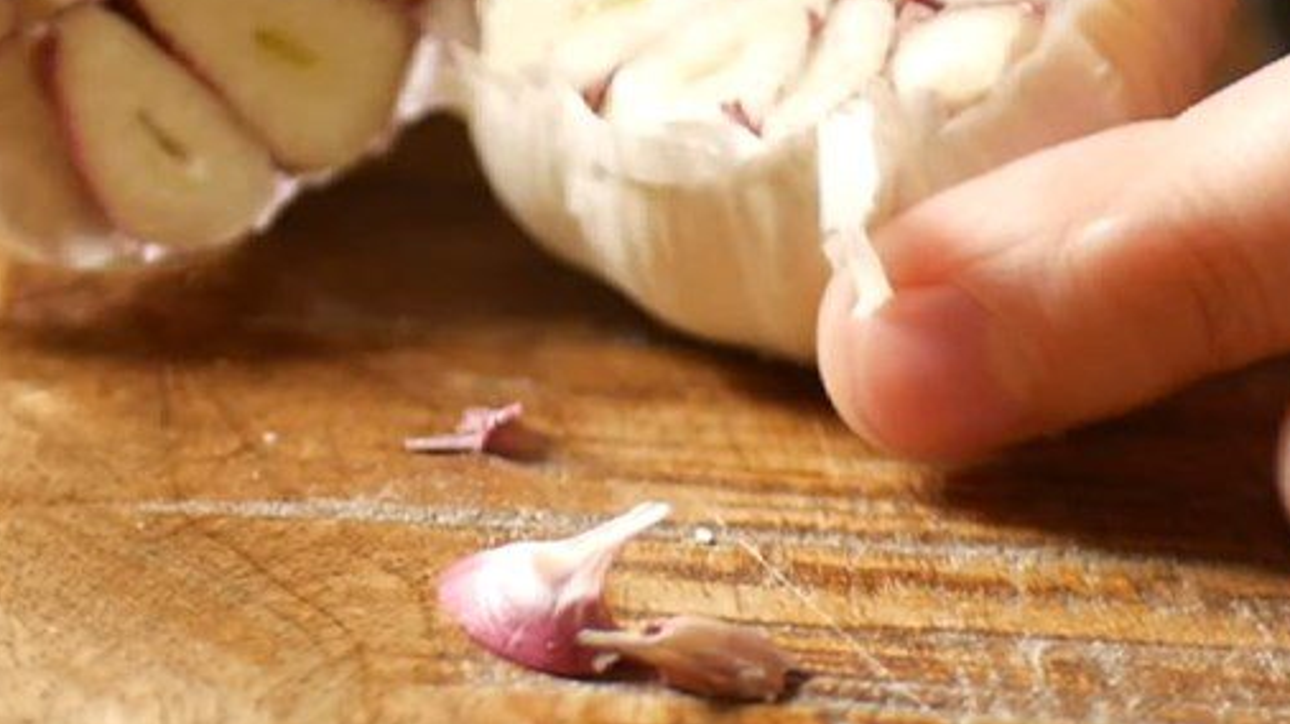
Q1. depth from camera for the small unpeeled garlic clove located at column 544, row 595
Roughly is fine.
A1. 27 cm

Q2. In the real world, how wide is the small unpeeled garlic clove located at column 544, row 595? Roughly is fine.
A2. 1 cm

